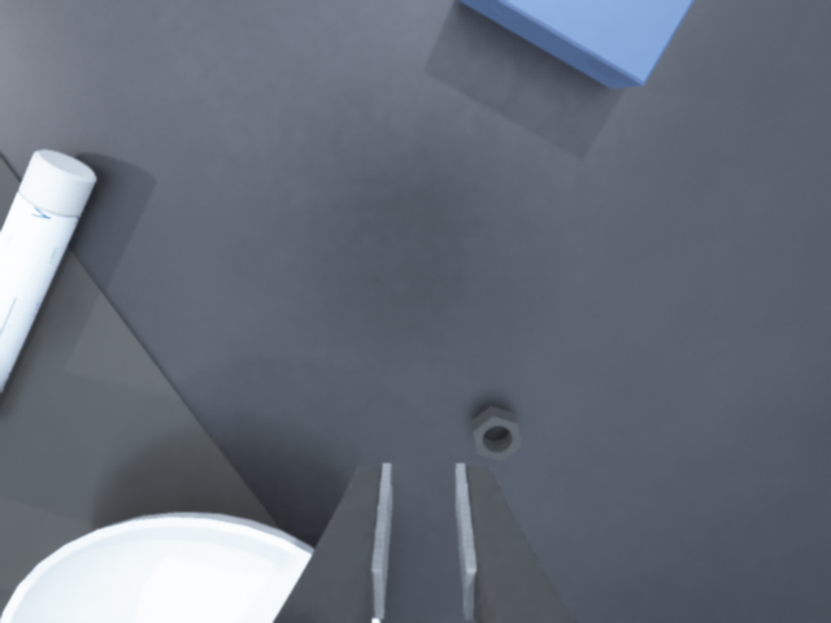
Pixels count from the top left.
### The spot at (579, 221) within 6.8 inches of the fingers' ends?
Yes.

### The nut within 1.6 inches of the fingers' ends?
No.

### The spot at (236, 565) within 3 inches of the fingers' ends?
No.

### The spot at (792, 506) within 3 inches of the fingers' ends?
No.

